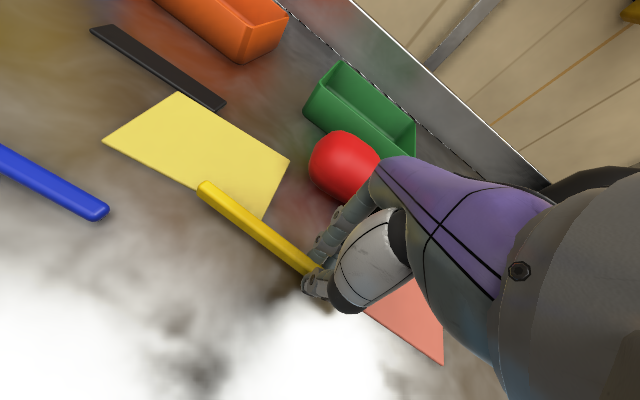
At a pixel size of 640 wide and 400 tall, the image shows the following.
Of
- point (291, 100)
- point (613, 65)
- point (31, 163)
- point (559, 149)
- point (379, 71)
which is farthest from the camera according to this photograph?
point (559, 149)

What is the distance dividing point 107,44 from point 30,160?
0.14 metres

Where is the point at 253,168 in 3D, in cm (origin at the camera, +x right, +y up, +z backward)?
(-6.2, 2.9, -22.2)

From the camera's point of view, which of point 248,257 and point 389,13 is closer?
point 248,257

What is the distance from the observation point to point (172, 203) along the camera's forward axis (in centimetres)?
17.1

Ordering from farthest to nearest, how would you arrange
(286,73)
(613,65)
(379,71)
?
(613,65), (379,71), (286,73)

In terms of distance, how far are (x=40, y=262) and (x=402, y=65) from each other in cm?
57.2

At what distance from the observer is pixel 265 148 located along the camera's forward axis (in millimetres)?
244

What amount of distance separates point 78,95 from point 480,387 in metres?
0.43

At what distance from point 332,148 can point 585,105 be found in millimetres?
1066

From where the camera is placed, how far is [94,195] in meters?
0.15

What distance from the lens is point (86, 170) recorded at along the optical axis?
0.15m

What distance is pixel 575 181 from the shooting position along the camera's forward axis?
482mm

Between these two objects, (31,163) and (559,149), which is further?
(559,149)

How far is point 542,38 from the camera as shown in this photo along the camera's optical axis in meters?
0.71

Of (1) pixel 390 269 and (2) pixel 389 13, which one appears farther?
(2) pixel 389 13

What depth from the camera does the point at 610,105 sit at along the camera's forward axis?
0.77m

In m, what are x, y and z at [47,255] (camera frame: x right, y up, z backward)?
(-0.143, -0.029, -0.124)

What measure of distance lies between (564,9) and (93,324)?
1.13 metres

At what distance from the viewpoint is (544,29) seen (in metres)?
0.70

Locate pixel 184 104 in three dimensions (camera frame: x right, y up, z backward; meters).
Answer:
(-0.125, 0.088, -0.218)

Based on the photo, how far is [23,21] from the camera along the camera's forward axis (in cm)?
18.3

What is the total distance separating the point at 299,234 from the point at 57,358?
0.15m
